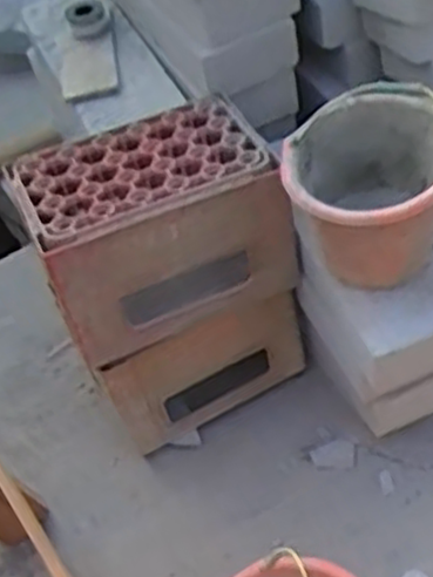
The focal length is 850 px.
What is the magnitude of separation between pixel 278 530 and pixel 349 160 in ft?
2.488

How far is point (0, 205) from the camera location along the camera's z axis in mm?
2641

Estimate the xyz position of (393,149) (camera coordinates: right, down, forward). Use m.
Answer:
(0.313, -0.242, 1.514)

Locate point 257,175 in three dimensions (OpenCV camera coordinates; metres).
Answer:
(0.073, -0.188, 1.484)

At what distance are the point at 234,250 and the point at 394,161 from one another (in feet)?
1.080

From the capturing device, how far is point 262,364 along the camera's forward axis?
5.946 feet

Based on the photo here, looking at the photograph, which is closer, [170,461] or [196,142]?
[196,142]

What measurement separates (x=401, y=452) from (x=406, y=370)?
0.322 meters

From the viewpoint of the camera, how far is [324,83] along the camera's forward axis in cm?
182.6

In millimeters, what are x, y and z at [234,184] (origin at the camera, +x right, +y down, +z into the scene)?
(33, -172, 1488)

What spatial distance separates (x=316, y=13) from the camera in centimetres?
174.0

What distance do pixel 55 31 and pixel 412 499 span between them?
1.286m

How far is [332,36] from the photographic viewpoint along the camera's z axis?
176.9 cm

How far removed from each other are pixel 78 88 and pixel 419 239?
81.6cm

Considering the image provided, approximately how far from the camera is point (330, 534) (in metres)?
1.676

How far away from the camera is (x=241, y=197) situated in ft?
4.902

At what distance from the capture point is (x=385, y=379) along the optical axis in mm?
1487

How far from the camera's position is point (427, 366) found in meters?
1.485

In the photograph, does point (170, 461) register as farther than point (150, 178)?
Yes

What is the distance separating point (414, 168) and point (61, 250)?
628 millimetres
